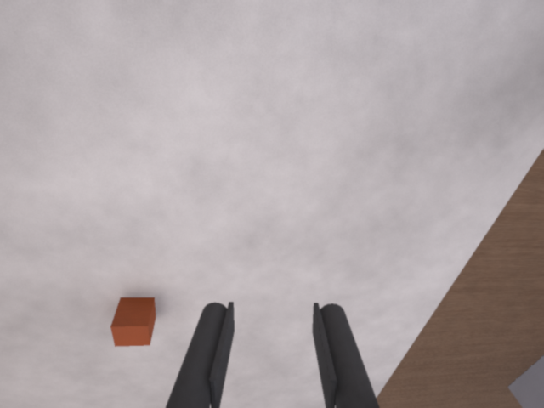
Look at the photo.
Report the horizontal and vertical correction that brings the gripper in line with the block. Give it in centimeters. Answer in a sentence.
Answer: To point right at the block, I need to shift 11.6 cm left and 9.4 cm down.
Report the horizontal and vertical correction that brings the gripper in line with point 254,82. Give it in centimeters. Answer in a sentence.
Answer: To point right at point 254,82, I need to shift 1.2 cm left and 8.7 cm up.
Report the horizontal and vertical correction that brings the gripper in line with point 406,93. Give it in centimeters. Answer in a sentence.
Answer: To point right at point 406,93, I need to shift 8.4 cm right and 8.2 cm up.
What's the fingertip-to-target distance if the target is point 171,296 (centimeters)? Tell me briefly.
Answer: The distance from the fingertips to point 171,296 is 19.6 cm.
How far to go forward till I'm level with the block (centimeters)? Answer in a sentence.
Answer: The approach depth from the fingertips to the block is about 12.2 cm.
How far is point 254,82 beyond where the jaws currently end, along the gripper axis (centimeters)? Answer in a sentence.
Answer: Counting only the direction the gripper points, point 254,82 is ahead of the jaw tips by 9.8 cm.
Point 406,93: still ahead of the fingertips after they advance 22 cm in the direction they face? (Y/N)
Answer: N
